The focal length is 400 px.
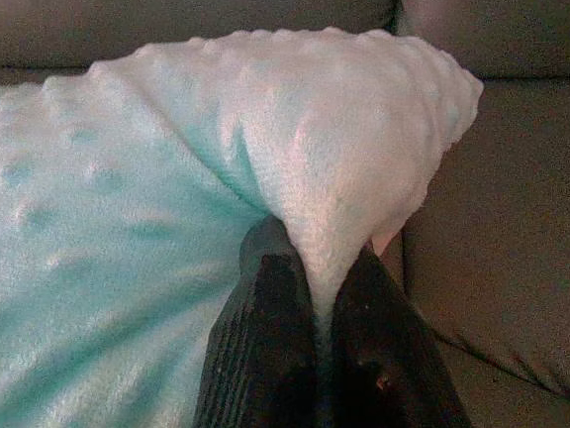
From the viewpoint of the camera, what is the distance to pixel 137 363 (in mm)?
78

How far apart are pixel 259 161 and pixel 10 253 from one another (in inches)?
2.38

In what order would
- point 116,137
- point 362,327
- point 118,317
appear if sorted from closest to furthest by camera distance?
point 362,327 < point 118,317 < point 116,137

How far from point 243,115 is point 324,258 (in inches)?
1.91

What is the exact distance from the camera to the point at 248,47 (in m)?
0.136

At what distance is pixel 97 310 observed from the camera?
0.275 feet

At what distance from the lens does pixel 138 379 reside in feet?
0.250

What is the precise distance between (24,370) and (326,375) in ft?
0.187

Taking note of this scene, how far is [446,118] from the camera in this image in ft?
0.424

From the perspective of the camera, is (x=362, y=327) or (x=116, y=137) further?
(x=116, y=137)

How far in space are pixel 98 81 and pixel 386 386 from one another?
0.421 feet

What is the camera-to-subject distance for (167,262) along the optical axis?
0.313 ft

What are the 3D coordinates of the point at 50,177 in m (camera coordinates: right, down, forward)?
(-0.061, -0.009, 0.104)

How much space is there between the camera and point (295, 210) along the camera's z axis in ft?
0.261

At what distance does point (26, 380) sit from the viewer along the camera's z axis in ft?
0.244

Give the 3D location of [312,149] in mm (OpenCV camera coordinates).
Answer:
(6, -13, 82)

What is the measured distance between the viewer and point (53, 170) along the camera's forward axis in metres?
0.106

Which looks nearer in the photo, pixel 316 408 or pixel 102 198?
pixel 316 408

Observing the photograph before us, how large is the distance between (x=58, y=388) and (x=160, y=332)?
20 millimetres

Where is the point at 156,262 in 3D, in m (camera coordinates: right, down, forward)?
(-0.030, 0.011, 0.095)

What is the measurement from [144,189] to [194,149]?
0.057ft

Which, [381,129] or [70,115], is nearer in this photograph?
[381,129]

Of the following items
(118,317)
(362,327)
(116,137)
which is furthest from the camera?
(116,137)
